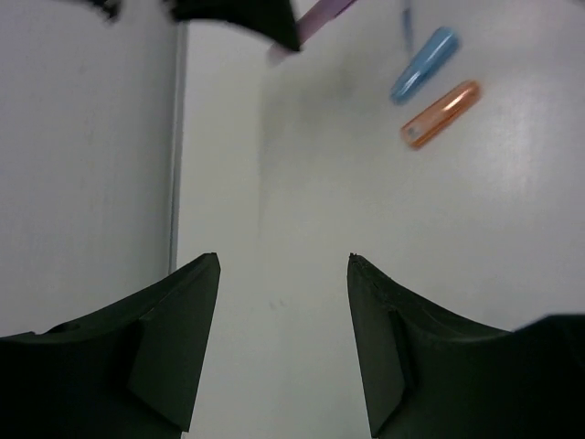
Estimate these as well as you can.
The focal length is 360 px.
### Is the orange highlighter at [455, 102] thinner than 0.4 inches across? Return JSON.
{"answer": false}

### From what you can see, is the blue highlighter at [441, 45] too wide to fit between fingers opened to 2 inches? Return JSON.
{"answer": false}

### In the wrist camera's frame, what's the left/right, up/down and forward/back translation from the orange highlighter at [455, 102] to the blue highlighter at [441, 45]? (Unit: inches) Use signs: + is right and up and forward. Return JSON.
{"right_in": -0.4, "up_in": 2.4, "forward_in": 0.2}

